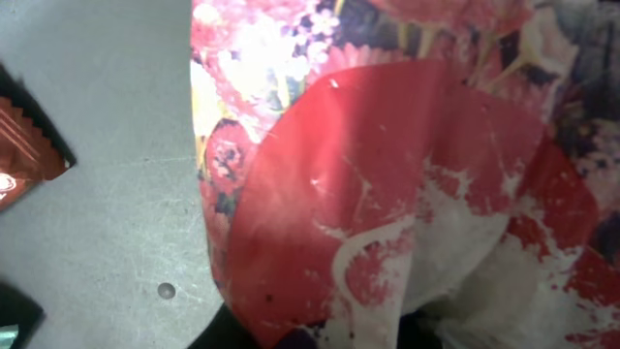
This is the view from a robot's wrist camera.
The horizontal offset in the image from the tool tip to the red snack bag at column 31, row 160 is 9 cm to the left.
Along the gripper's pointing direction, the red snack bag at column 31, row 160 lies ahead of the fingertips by 2 cm.
